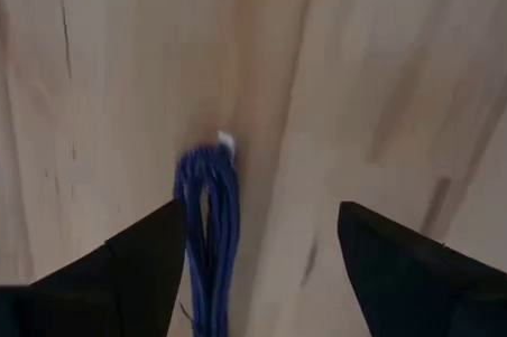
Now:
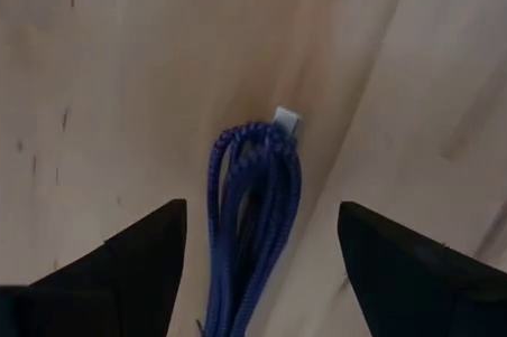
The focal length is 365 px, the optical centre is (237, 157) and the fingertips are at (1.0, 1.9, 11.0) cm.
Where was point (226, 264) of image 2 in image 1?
[194, 260]
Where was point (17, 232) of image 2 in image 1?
[51, 239]
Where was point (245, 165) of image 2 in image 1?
[198, 182]
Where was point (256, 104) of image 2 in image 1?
[206, 128]
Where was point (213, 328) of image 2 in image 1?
[197, 314]
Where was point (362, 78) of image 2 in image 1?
[286, 96]
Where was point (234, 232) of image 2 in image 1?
[201, 232]
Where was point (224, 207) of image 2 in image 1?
[189, 215]
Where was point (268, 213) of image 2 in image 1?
[219, 219]
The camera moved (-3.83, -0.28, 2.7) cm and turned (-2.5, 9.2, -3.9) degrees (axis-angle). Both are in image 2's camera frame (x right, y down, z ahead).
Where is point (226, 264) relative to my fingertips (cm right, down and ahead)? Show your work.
Same point in image 1: (194, 260)
Lens distortion: small
Corrected for the turn = (194, 260) rotated by (2.5, -9.2, 3.9) degrees = (127, 241)
Parallax in x = 127 - 226 = -99 px
Pixels from centre = 127 - 237 = -110 px
Depth = (focal length * move right - pixels from centre * move ahead) / parallax = (365 * (-3.83) - (-110) * 2.7) / (-99) = (-1397.95 - (-297)) / (-99) = -1100.95 / (-99) = 11.1 cm
Right of the camera = (x - centre x) * depth / focal length = (226 - 237) * 11.1 / 365 = -0.3 cm
Down from the camera = (y - centre y) * depth / focal length = (264 - 157) * 11.1 / 365 = 3.3 cm
From the fingertips = (right, down, depth) - fingertips = (-0.3, 3.3, 11.1) - (1.0, 1.9, 11.0) = (-1.3, 1.4, 0.1) cm
If I closed now, would that point be between the fingertips? maybe
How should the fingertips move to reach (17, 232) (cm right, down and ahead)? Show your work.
Same point in image 1: (51, 239)
Lens distortion: small
Corrected for the turn = (51, 239) rotated by (2.5, -9.2, 3.9) degrees = (-33, 214)
Parallax in x = -33 - 17 = -50 px
Pixels from centre = -33 - 237 = -270 px
Depth = (focal length * move right - pixels from centre * move ahead) / parallax = (365 * (-3.83) - (-270) * 2.7) / (-50) = (-1397.95 - (-729)) / (-50) = -668.95 / (-50) = 13.4 cm
Right of the camera = (x - centre x) * depth / focal length = (17 - 237) * 13.4 / 365 = -8.1 cm
Down from the camera = (y - centre y) * depth / focal length = (232 - 157) * 13.4 / 365 = 2.8 cm
From the fingertips = (right, down, depth) - fingertips = (-8.1, 2.8, 13.4) - (1.0, 1.9, 11.0) = (-9.1, 0.9, 2.4) cm
If I closed now, would that point be between the fingertips? no
